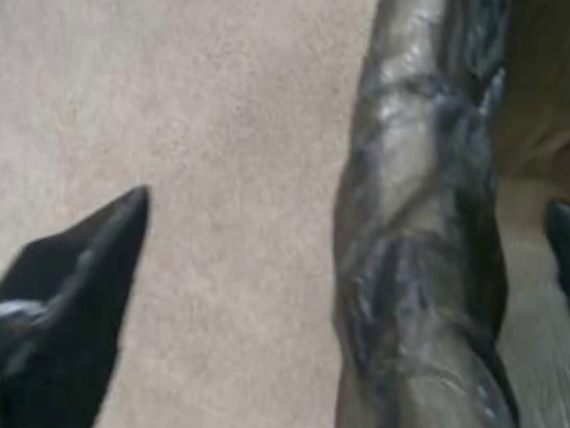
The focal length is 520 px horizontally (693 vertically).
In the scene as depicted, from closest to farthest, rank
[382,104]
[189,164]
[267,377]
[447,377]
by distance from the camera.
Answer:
[447,377] < [382,104] < [267,377] < [189,164]

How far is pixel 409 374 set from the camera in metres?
0.072

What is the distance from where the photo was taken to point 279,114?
0.394 meters

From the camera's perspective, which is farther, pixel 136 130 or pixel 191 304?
pixel 136 130

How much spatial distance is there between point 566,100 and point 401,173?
0.220 meters

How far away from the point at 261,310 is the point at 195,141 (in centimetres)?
11.1

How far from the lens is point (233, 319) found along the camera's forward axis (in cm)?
34.0

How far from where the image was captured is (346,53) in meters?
0.413

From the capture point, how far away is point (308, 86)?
403mm

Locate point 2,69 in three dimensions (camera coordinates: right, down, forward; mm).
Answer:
(-226, -87, 414)

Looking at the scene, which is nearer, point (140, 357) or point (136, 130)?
point (140, 357)

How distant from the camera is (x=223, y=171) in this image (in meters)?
0.378

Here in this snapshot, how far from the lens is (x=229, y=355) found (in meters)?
0.333

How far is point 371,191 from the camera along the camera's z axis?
86 mm

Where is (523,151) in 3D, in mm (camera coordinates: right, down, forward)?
(135, -26, 295)

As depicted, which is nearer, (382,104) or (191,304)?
(382,104)

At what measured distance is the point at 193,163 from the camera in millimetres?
381

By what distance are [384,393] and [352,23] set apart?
1.231 feet

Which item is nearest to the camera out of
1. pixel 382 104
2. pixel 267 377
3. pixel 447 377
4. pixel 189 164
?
pixel 447 377

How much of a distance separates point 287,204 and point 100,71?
174mm

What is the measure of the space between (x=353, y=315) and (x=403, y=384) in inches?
0.55

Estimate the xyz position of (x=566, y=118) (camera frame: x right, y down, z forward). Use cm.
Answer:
(14.7, -3.7, 27.3)
